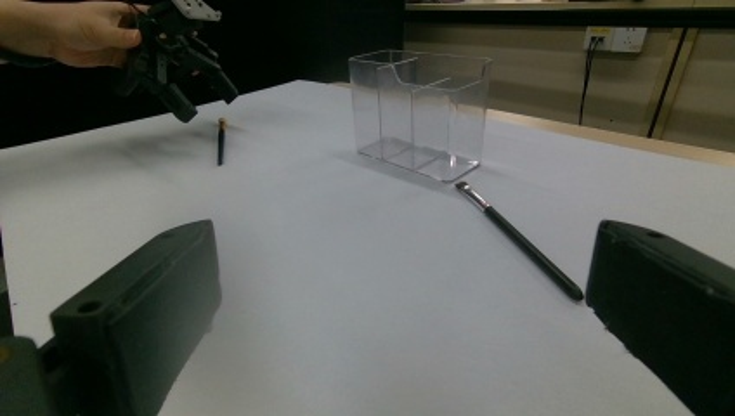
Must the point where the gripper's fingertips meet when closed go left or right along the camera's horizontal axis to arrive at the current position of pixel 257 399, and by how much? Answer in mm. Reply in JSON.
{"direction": "left", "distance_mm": 59}

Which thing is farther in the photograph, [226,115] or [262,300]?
[226,115]

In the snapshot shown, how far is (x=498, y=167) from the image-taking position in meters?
0.366

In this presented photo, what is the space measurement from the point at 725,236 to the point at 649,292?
9.91 inches

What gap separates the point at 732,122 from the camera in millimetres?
1122

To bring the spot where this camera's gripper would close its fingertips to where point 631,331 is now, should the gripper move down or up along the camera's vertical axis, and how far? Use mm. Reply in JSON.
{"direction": "down", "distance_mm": 20}

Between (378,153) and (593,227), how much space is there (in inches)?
8.16

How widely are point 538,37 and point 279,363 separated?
5.086ft

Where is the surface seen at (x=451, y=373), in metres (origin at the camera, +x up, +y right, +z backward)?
(-0.078, 0.040, -0.176)

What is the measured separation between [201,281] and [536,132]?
1.445 ft

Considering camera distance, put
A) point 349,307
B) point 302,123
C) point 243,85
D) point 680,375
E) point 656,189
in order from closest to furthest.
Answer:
point 680,375 < point 349,307 < point 656,189 < point 302,123 < point 243,85

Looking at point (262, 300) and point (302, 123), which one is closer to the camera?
point (262, 300)

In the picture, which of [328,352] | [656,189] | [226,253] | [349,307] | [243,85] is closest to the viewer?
[328,352]

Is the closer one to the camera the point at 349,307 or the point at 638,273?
the point at 638,273

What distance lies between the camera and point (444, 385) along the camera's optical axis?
17.1cm

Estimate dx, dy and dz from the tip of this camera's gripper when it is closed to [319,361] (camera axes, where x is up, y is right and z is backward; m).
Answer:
(-0.070, -0.032, -0.075)

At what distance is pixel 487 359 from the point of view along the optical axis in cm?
18.1

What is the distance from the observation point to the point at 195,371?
18.7 centimetres

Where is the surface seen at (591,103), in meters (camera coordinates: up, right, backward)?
(0.377, 0.816, -1.357)

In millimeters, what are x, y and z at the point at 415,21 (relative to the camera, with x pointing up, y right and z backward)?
(659, 171, -1333)

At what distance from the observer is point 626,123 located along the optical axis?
131.5 cm

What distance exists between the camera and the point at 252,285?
0.240 metres

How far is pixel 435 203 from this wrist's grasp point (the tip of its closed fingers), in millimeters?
207

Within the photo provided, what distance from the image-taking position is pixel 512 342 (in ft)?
0.618

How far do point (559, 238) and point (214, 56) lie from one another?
0.460 metres

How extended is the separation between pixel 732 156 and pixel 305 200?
437 mm

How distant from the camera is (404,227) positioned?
11.24 inches
